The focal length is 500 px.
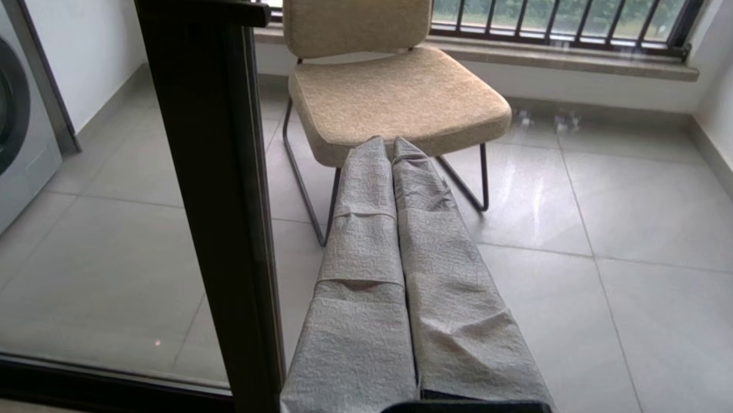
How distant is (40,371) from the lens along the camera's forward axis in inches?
45.04

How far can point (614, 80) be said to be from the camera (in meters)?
2.05

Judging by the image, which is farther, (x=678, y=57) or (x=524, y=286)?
(x=678, y=57)

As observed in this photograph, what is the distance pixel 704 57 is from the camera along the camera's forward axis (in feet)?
6.46

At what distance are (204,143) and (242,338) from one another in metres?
0.40

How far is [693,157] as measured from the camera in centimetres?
197.1

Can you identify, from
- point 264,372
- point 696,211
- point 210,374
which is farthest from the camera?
point 696,211

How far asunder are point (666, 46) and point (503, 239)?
1.16 m

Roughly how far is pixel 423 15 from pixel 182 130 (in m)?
1.39

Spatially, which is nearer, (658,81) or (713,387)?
(713,387)

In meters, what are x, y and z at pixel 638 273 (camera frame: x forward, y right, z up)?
(1.571, 0.826, -0.205)

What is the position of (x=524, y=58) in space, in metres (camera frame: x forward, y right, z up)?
(2.013, 0.631, 0.590)

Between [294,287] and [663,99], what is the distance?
5.529ft

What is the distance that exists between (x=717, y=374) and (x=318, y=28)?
4.897 ft

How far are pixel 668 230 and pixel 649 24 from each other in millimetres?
876

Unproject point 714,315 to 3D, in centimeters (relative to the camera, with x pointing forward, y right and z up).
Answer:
(147.5, 99.0, -30.9)

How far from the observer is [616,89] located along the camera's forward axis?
207.4 centimetres

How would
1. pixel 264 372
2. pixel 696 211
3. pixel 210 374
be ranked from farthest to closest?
1. pixel 696 211
2. pixel 210 374
3. pixel 264 372

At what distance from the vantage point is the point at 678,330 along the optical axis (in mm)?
1430

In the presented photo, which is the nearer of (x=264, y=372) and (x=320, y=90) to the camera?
(x=264, y=372)

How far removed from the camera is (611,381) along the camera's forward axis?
1.31 metres

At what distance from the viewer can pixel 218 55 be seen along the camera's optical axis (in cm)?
46.1

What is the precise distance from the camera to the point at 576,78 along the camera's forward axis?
2.06 metres
